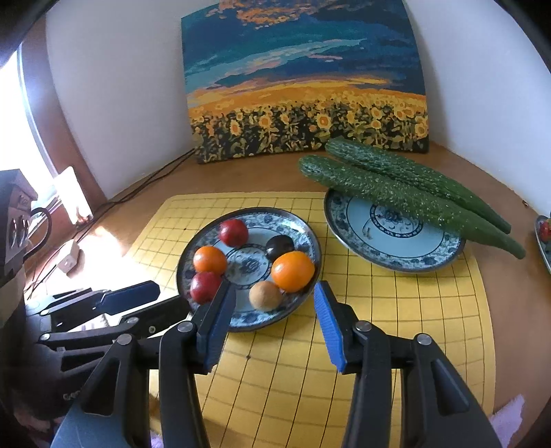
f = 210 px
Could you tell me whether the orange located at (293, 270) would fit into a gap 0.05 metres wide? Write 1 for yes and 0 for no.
1
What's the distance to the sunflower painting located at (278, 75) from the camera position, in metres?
approx. 0.32 metres
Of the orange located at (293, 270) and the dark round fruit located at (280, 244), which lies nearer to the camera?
the orange
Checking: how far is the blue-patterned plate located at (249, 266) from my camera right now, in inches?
approx. 8 inches
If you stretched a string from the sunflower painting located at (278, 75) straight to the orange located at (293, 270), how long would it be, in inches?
approx. 14 inches
